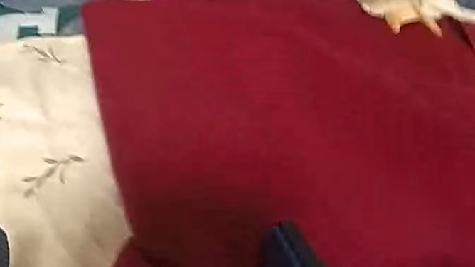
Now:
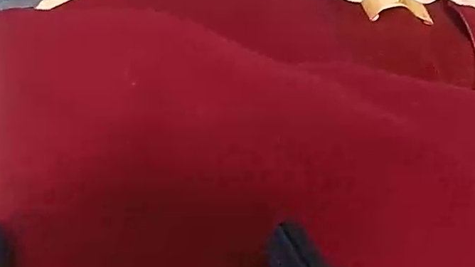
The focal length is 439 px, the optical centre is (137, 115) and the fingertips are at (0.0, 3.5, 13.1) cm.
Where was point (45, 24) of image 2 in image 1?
[147, 17]
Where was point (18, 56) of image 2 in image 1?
[120, 41]
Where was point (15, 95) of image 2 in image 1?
[122, 77]
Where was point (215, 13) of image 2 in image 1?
[279, 17]
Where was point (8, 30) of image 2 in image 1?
[105, 18]
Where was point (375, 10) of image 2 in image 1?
[396, 23]
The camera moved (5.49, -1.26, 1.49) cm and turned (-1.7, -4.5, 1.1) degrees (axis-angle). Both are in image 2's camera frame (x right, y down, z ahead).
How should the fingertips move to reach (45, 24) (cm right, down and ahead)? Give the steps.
Same point in image 1: (147, 17)
Lens distortion: small
Without the rotation = (147, 17) rotated by (1.7, 4.5, -1.1) degrees = (180, 2)
Parallax in x = 180 − 45 = 135 px
Pixels from centre = 180 − 137 = 43 px
Depth = (focal length × move right − pixels from centre × move ahead) / parallax = (439 × 5.49 − 43 × 1.49) / 135 = (2410.11 − 64.07) / 135 = 2346.04 / 135 = 17.4 cm
Right of the camera ≈ -3.8 cm
Down from the camera ≈ -3.7 cm
From the fingertips = (right, down, depth) − fingertips = (-3.8, -3.7, 17.4) − (0.0, 3.5, 13.1) = (-3.8, -7.2, 4.3) cm
Would closing now pinch that exact spot? no
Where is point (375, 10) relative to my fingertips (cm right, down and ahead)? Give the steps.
Same point in image 1: (396, 23)
Lens distortion: too large to triangulate
Depth ≈ 22.0 cm
Right of the camera ≈ 13.6 cm
Down from the camera ≈ -6.0 cm
From the fingertips = (right, down, depth) − fingertips = (13.6, -6.0, 22.0) − (0.0, 3.5, 13.1) = (13.6, -9.5, 8.9) cm
Would closing now pinch that exact spot? no
